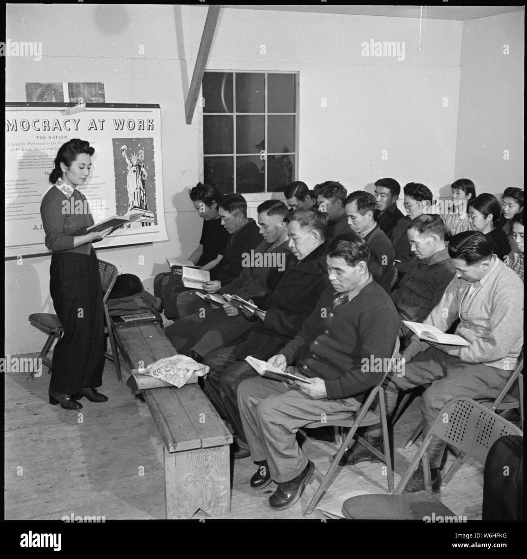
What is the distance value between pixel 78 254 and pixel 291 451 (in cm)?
228

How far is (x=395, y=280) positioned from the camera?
16.2ft

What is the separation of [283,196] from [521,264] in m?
3.11

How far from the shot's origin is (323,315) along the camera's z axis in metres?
3.73

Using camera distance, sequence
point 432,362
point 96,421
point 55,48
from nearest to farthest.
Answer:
point 432,362
point 96,421
point 55,48

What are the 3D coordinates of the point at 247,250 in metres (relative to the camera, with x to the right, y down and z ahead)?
(-0.14, -0.24, 5.32)

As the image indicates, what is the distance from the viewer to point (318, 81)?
6.89 metres

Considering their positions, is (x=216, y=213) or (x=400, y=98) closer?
(x=216, y=213)

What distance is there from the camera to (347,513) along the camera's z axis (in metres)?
2.61

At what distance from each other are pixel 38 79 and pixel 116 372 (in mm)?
2770

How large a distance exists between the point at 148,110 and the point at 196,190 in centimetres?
97

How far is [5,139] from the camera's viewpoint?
5.53m

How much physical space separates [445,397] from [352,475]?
0.79m

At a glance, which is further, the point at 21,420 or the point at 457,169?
the point at 457,169

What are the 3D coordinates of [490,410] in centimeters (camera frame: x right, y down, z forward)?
(112, 64, 308)

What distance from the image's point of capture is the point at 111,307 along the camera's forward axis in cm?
556

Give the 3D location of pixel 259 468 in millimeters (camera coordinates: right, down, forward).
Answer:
(-23, 1133, 3760)

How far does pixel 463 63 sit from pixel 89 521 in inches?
256

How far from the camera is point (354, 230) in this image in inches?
203

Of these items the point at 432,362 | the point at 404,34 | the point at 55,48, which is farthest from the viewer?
the point at 404,34

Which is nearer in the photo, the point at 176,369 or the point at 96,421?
the point at 176,369

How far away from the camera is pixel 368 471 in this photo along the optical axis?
12.8 ft

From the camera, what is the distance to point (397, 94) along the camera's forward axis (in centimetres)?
730
